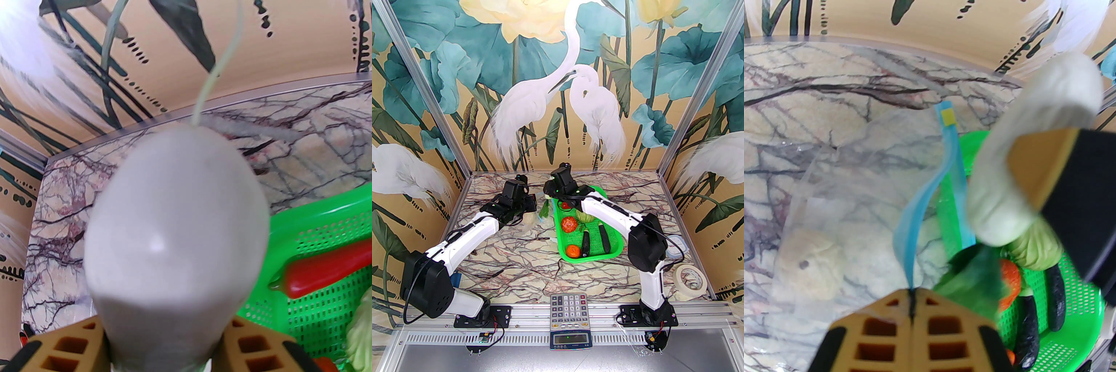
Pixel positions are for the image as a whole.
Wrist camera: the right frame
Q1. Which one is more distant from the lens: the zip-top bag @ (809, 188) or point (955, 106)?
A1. point (955, 106)

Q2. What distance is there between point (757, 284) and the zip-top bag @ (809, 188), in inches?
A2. about 5.2 inches

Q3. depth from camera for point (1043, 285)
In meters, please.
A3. about 0.350 meters

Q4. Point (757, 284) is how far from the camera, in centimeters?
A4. about 19.6 centimeters

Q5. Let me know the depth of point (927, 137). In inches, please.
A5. about 13.4 inches

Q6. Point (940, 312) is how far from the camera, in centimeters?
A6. about 7.2 centimeters

